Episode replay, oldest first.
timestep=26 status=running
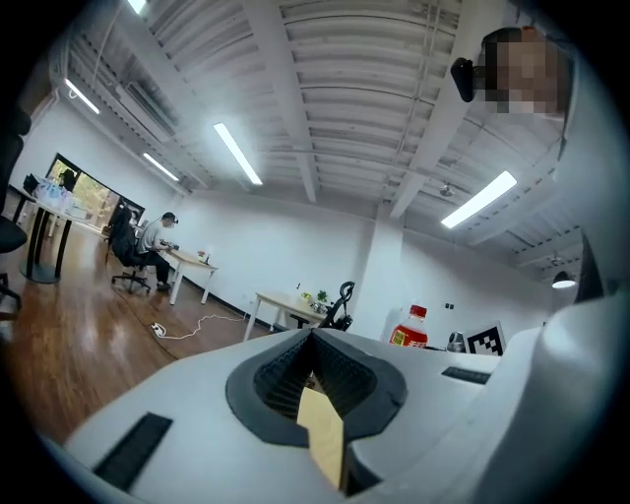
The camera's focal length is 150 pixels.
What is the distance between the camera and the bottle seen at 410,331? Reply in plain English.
Somewhere near 0.7 ft.
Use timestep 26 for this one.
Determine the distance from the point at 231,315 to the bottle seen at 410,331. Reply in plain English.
Best guess: 9.8 ft.
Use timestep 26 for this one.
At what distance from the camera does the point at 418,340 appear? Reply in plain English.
Its depth is about 0.7 ft.
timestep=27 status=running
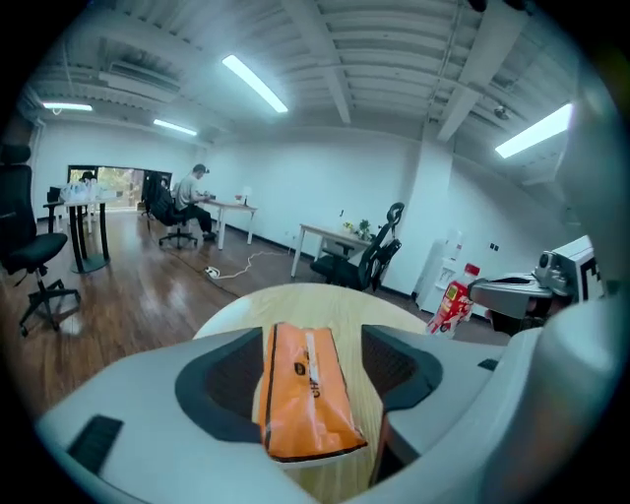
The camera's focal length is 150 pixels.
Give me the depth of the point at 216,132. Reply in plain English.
The camera is 10.6 ft from the point at 216,132.
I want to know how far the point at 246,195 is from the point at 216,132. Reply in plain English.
Just about 9.9 ft.
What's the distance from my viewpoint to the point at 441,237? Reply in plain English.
Around 6.6 ft.
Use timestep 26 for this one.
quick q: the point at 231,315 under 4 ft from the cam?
no
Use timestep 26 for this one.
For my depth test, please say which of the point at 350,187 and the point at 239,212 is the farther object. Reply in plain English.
The point at 239,212 is further away.
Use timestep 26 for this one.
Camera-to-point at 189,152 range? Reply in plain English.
Close to 8.5 ft.
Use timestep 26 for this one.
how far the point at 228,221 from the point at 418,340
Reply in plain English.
Looks like 12.6 ft.
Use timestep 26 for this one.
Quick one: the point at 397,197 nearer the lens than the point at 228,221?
yes
